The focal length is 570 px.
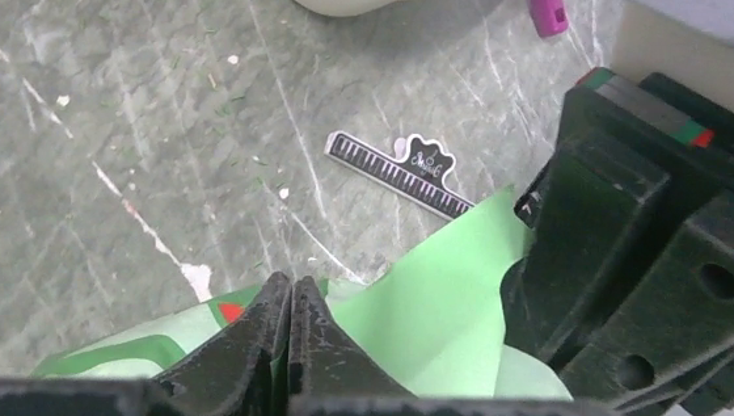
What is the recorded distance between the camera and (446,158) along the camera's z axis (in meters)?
0.454

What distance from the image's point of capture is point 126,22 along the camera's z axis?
1.095 ft

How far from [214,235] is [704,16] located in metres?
0.291

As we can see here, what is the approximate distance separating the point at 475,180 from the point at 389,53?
12.2 centimetres

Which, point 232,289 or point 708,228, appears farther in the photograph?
point 232,289

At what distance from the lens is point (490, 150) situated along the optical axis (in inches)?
19.13

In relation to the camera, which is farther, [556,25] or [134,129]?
[556,25]

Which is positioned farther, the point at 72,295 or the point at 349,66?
the point at 349,66

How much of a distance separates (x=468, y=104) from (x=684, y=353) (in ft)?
1.238

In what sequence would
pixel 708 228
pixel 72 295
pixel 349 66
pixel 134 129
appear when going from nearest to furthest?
pixel 708 228
pixel 72 295
pixel 134 129
pixel 349 66

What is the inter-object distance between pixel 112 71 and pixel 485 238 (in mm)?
260

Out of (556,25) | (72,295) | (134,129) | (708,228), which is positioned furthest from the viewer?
(556,25)

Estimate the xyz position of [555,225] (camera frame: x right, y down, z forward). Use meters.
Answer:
(0.045, 0.004, 0.139)

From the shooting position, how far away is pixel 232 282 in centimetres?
33.5

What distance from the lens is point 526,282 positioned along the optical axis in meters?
0.152

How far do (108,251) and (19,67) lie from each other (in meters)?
0.112

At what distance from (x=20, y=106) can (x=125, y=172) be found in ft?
0.211

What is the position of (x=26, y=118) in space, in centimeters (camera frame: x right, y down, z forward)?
(-18.4, -4.8, 29.0)

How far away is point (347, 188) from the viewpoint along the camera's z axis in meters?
0.397

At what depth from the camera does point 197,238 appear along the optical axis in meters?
0.328

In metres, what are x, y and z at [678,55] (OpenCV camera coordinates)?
(0.066, -0.032, 0.126)

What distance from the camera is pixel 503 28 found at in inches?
21.06

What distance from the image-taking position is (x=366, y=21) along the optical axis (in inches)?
17.41
